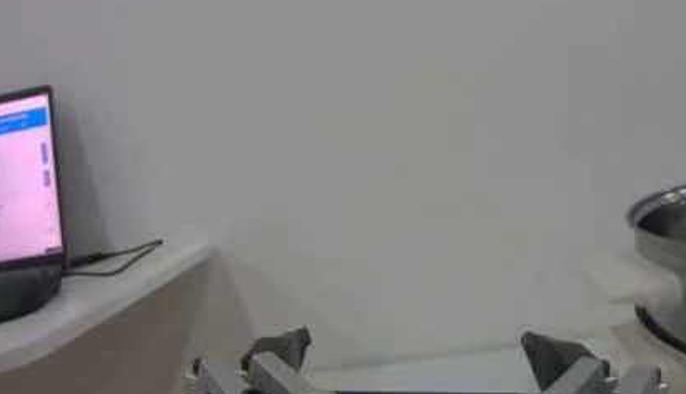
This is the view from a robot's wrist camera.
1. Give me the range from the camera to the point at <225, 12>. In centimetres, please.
about 73 centimetres
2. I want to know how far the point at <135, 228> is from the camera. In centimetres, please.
about 81 centimetres
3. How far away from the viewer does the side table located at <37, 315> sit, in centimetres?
about 56 centimetres
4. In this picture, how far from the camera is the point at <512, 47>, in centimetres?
about 65 centimetres
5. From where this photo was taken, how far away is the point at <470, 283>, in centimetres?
about 71 centimetres
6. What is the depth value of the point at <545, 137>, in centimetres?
about 66 centimetres
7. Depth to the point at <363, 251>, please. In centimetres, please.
about 74 centimetres
